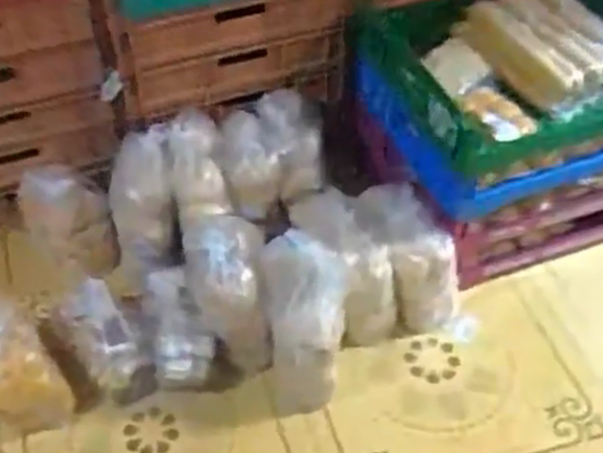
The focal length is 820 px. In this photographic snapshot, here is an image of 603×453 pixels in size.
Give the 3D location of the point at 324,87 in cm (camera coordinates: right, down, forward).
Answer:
(4.7, -29.0, 172.6)

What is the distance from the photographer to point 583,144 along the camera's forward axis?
62.36 inches

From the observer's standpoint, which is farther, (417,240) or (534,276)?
(534,276)

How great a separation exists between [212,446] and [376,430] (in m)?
0.311

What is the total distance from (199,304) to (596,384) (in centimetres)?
77.7

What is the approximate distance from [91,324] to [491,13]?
3.279 feet

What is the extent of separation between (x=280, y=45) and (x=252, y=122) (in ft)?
0.562

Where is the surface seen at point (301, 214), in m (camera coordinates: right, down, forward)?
(-0.001, -0.023, 1.628)

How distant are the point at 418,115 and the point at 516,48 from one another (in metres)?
0.220

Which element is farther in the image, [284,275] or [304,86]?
[304,86]

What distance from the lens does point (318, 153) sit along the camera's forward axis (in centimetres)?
176.3

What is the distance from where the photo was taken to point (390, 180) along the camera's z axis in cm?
172.2

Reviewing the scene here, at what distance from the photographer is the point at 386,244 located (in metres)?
1.586

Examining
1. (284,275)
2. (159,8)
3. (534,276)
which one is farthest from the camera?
(534,276)

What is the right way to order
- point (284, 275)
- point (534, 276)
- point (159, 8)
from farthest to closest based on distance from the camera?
point (534, 276) > point (159, 8) > point (284, 275)

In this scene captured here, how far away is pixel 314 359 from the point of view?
1.522 m

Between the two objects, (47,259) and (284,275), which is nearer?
(284,275)

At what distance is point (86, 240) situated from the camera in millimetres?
1754

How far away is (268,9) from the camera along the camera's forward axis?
66.23 inches

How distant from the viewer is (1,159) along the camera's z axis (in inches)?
69.60

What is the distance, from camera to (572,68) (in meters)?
1.564

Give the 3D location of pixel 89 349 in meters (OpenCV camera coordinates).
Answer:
(-0.408, 0.237, 1.549)

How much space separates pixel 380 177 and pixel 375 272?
22.8cm
